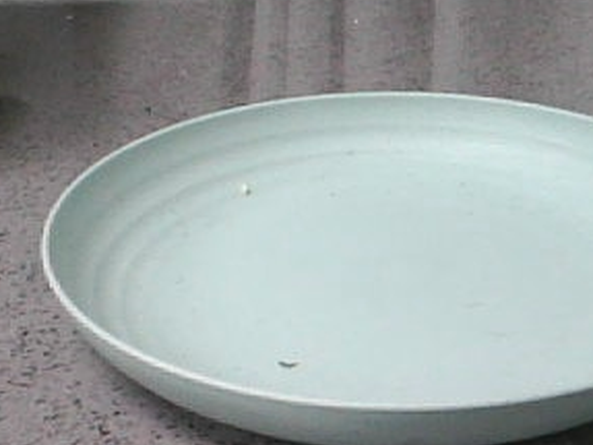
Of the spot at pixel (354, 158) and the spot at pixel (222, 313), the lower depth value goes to the spot at pixel (222, 313).
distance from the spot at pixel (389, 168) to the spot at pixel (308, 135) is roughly 33 millimetres
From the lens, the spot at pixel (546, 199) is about 347 millimetres away.
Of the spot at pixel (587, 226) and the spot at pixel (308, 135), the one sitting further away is the spot at pixel (308, 135).
